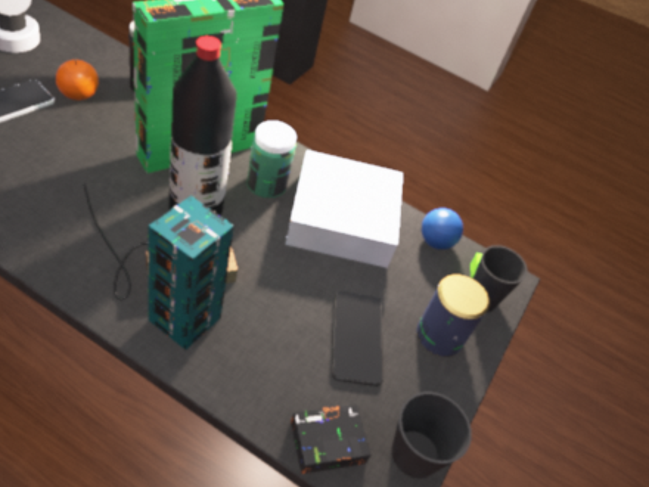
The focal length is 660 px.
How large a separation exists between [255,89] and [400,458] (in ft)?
2.04

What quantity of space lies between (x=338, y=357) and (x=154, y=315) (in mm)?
263

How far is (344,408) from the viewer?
0.86 m

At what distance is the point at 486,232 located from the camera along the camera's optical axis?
248.3cm

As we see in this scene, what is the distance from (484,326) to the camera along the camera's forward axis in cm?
103.3

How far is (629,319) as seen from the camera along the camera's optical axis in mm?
2339

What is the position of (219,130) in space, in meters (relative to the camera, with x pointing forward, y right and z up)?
(0.910, -0.147, 0.157)

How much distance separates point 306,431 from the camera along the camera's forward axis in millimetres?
833

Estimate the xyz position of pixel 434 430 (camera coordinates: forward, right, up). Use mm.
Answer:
(875, 145, -246)

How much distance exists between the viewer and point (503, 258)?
1033 millimetres

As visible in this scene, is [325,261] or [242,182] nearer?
[325,261]

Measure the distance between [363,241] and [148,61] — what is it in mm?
418

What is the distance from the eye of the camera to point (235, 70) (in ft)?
3.39

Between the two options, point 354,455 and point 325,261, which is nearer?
point 354,455

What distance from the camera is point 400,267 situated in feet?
3.54

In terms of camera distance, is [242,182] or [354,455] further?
[242,182]

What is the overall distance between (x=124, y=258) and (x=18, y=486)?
94.4 cm
